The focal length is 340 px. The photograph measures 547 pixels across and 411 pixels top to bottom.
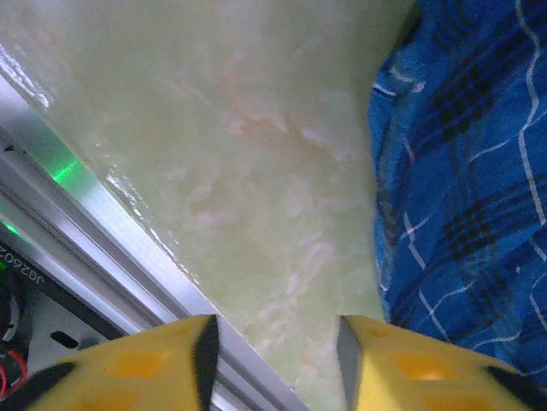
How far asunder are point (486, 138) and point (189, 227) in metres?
0.192

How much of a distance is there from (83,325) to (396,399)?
0.177 metres

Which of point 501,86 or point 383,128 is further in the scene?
point 501,86

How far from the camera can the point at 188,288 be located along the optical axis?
211mm

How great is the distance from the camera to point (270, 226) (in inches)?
7.81

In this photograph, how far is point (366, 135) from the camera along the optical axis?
0.191 meters

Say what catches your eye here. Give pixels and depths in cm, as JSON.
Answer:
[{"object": "blue shirt", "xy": [461, 170], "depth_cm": 21.9}]

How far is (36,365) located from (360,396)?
18.6 centimetres

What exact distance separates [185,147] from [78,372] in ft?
0.379

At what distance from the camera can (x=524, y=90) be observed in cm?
20.3

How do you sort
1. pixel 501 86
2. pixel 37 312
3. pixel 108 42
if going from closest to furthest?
pixel 108 42, pixel 37 312, pixel 501 86

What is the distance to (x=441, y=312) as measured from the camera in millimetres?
295

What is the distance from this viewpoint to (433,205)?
21.5cm

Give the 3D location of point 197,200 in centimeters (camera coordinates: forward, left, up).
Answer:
(17.5, 4.0, 0.2)

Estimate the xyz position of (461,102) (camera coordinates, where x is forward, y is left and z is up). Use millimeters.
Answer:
(188, -106, 58)

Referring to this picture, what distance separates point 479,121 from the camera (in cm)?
19.8

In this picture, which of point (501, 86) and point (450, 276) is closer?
point (501, 86)

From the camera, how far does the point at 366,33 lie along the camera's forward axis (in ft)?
0.536
